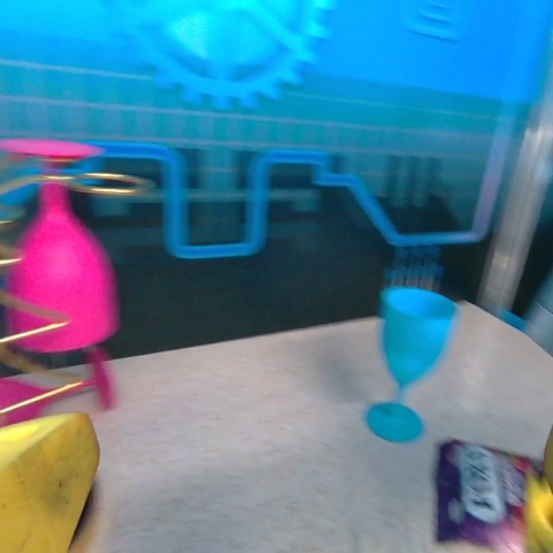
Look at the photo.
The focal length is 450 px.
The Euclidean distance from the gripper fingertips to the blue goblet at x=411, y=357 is 41 centimetres.
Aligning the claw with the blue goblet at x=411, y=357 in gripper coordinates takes 10 centimetres to the right and 23 centimetres down.
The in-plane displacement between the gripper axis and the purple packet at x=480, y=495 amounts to 16 centimetres to the right and 32 centimetres down.
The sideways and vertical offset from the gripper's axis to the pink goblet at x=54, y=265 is 22 centimetres to the left and 8 centimetres down.
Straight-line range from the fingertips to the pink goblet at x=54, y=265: 34 centimetres.
